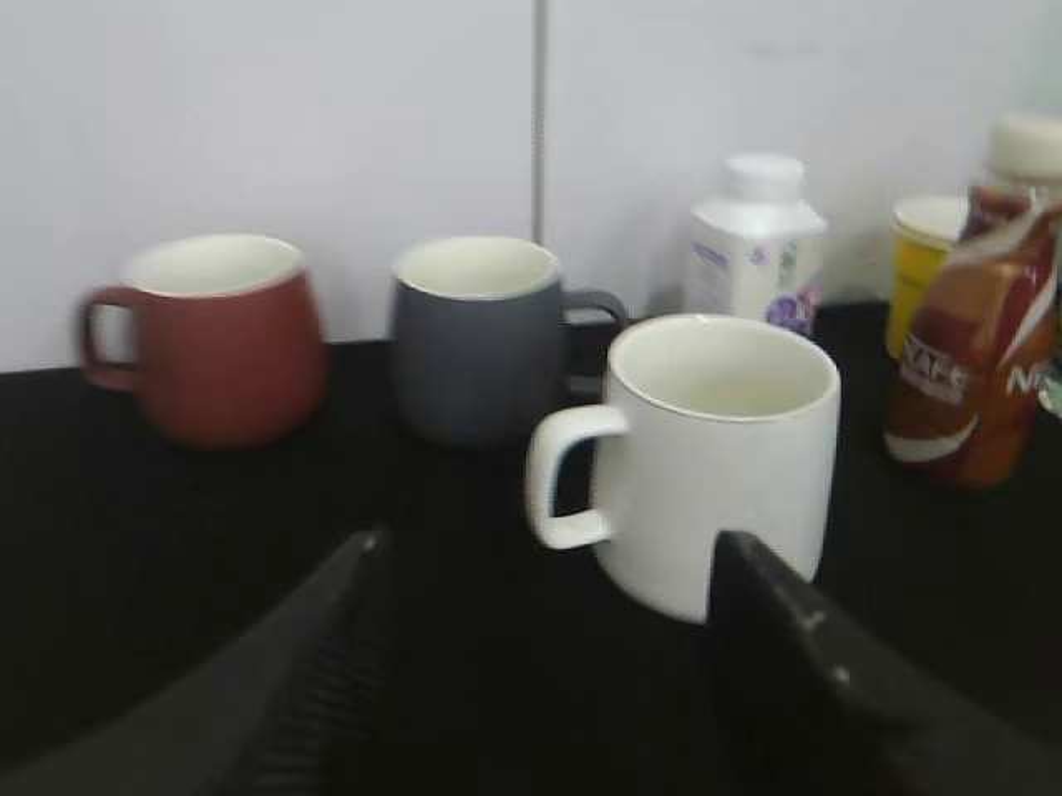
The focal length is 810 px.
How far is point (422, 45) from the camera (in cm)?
44.0
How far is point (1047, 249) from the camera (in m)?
0.332
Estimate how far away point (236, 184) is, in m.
0.451
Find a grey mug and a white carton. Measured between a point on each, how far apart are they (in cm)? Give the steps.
Grey mug: pixel (483, 337), depth ≈ 36.3 cm
White carton: pixel (755, 241), depth ≈ 41.0 cm
Gap across the image ≈ 14.3 cm
Depth gap = 41.0 − 36.3 = 4.7 cm
Total distance = √(gap across the image² + depth gap²) = √(14.3² + 4.7²) = 15.1 cm
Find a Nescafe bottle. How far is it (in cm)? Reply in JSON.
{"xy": [979, 340], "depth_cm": 34.3}
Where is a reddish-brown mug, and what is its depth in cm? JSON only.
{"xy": [218, 337], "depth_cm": 36.6}
